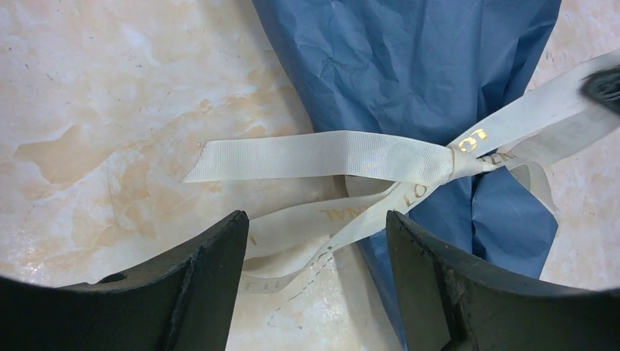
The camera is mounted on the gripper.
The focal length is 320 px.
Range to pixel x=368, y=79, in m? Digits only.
0.182
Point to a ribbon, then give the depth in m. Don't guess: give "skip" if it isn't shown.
x=329, y=155, 0.182 m
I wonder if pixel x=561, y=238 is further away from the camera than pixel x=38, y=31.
Yes.
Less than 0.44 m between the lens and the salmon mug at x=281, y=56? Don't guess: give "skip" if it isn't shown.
skip
